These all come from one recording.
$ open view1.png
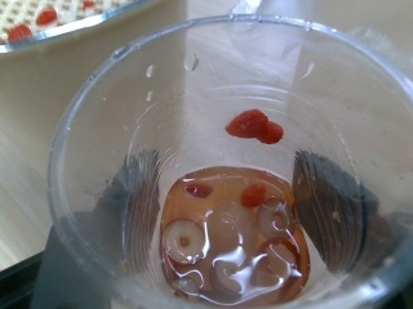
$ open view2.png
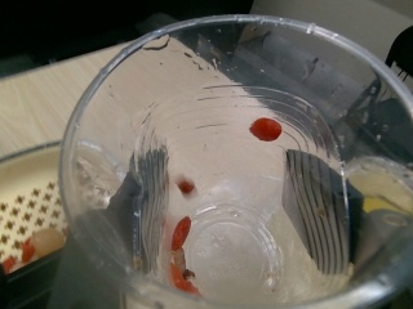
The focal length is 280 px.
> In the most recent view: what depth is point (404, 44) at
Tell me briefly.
Depth: 31.7 in.
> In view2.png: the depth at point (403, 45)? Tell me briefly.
Looks like 32.0 in.
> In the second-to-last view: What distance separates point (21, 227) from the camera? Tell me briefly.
Looks like 7.7 in.
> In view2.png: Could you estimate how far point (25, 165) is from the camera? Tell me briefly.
I'd say 9.2 in.
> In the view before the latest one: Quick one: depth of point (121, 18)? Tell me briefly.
It's roughly 4.9 in from the lens.
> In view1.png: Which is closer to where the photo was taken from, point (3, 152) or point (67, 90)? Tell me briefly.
Point (67, 90) is closer.
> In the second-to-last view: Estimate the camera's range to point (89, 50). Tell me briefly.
About 5.0 in from the camera.
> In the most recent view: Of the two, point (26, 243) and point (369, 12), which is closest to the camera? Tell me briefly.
Point (26, 243) is closer.
